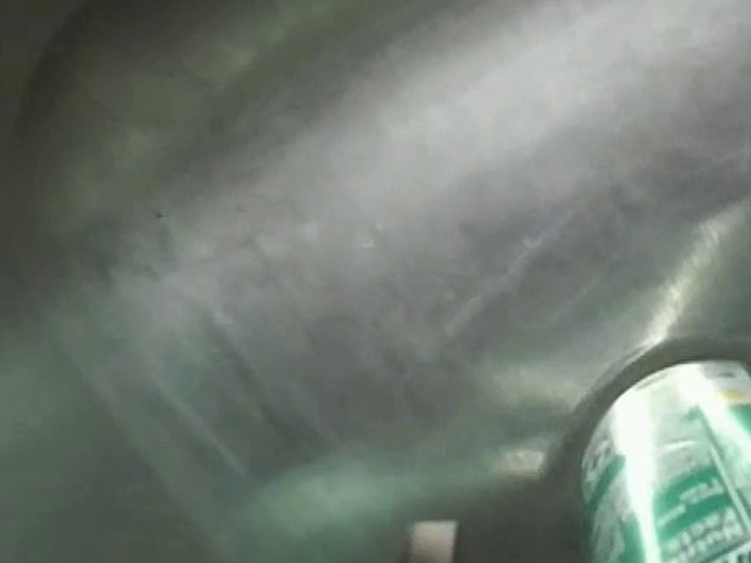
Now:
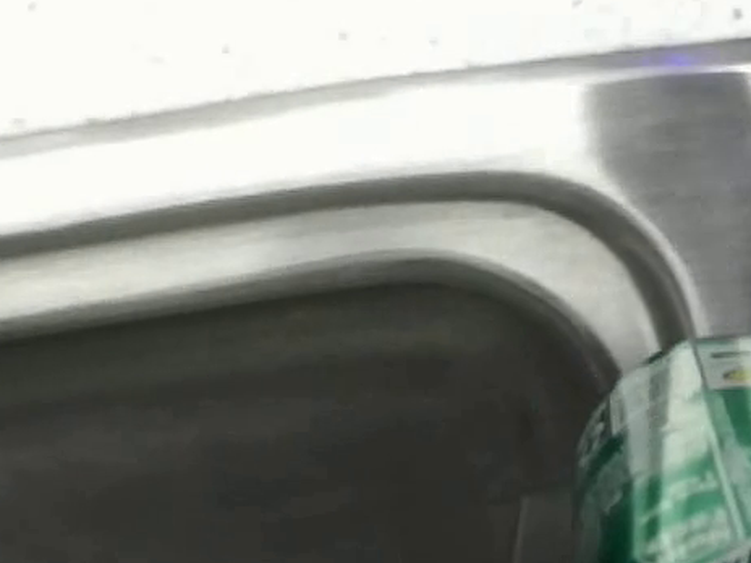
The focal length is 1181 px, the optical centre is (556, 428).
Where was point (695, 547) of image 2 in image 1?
moved
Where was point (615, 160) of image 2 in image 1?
out of view
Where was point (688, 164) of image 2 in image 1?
out of view
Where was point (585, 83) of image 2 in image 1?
out of view
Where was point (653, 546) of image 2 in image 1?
moved
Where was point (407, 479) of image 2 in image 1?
out of view
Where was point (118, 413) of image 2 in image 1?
out of view
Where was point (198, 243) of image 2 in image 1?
out of view
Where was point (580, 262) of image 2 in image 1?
out of view
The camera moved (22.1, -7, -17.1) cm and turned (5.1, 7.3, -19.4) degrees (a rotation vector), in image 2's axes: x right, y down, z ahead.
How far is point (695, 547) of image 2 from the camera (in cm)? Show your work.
Same point in image 1: it moved, so can't triangulate
Depth by eye ≈ 14.6 cm
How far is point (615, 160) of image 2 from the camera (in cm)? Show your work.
Same point in image 1: out of view, so can't triangulate
Depth by eye ≈ 26.1 cm
